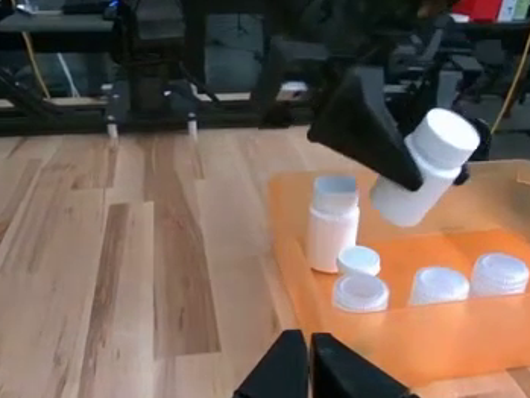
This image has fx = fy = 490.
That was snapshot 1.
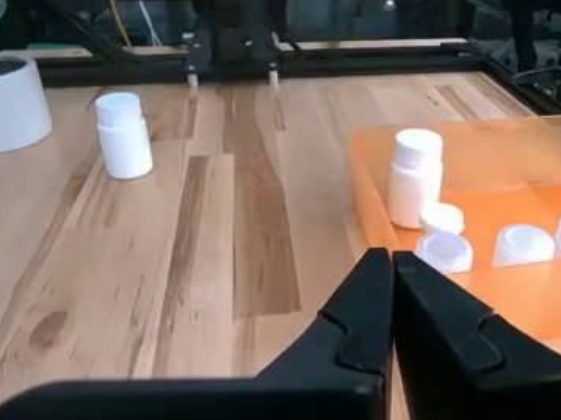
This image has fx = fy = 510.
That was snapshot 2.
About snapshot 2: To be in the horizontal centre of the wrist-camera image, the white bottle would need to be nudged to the right.
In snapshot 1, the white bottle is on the right.
